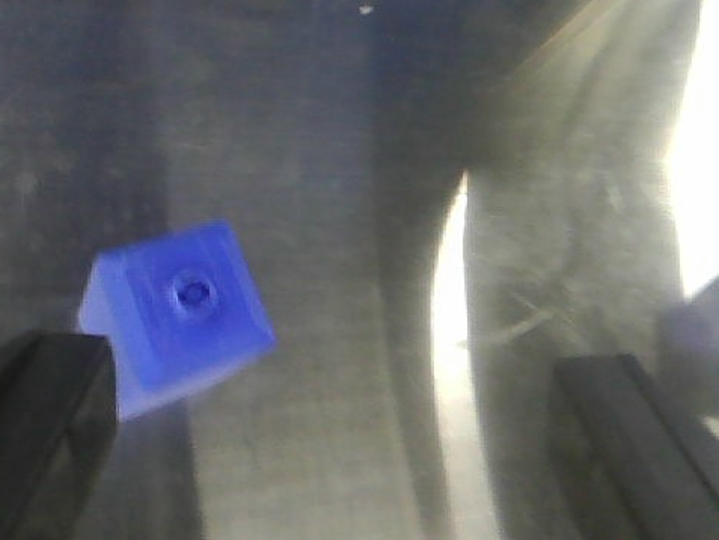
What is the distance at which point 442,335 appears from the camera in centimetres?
34.7

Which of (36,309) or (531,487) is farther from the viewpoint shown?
(531,487)

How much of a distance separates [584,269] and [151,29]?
247 millimetres

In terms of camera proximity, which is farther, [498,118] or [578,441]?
[498,118]

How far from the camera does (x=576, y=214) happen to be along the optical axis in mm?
406

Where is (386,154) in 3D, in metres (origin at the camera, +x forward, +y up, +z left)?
(0.361, 0.056, -0.013)

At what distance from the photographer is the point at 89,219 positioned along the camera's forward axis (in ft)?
0.965

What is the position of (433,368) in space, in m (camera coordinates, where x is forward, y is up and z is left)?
(0.340, -0.044, -0.033)

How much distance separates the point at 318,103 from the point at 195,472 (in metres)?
0.175

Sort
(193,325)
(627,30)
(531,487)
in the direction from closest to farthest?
(193,325) → (531,487) → (627,30)

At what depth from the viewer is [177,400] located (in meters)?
0.289

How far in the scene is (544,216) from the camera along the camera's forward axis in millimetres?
395

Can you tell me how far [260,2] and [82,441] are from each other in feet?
0.968

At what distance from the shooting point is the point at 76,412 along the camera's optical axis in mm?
97

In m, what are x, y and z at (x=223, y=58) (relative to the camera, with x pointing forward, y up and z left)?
(0.337, 0.098, 0.063)

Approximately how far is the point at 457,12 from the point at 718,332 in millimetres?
229

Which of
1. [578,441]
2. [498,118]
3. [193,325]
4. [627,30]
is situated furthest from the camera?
[627,30]

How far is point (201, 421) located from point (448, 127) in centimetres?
19.4

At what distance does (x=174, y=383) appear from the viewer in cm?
21.9

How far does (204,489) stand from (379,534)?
0.244 ft

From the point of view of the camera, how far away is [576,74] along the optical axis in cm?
43.7

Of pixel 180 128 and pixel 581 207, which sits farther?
pixel 581 207

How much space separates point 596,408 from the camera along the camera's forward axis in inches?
4.05
